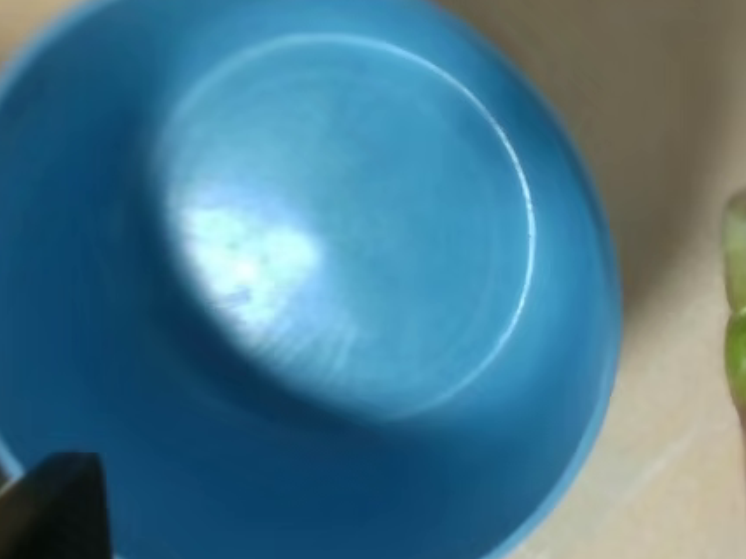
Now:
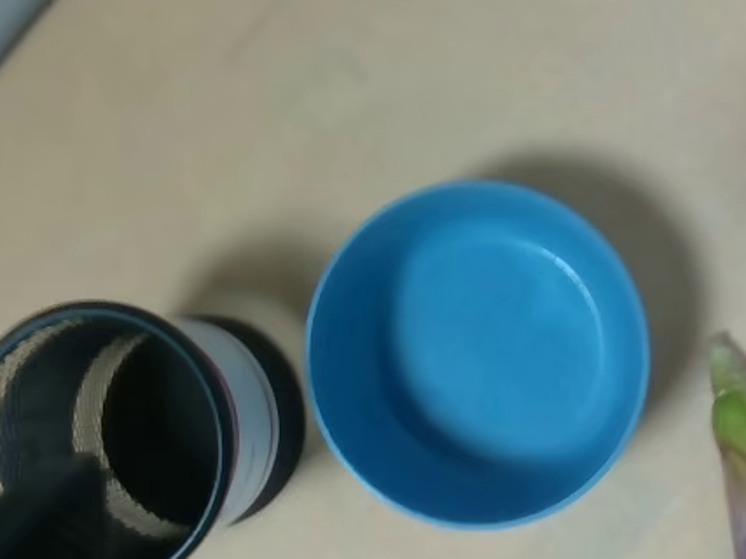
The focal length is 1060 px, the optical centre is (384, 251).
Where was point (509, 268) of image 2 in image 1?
[364, 95]
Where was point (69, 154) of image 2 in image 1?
out of view
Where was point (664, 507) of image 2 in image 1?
[640, 476]
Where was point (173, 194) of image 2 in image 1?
out of view
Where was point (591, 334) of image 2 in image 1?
[514, 207]
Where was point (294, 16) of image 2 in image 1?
out of view
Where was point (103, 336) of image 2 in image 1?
out of view
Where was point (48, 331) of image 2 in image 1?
out of view
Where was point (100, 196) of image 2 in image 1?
out of view
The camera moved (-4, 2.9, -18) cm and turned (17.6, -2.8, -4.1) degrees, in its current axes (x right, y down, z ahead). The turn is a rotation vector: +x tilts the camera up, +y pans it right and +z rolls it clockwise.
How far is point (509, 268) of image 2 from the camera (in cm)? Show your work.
Same point in image 1: (364, 95)
Lens distortion: small
Without the rotation = (364, 95) rotated by (-17.6, 2.8, 4.1) degrees = (416, 424)
Disparity in y = 424 - 268 = 156 px
Pixels from centre = 424 - 251 = 173 px
Depth = (focal length · move down - pixels from centre · move ahead) / disparity = (1060 · 2.9 - 173 · (-18)) / 156 = (3074 - (-3114)) / 156 = 6188 / 156 = 39.7 cm
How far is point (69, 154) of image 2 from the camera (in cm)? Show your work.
Same point in image 1: out of view, so can't triangulate
Depth by eye ≈ 43.6 cm
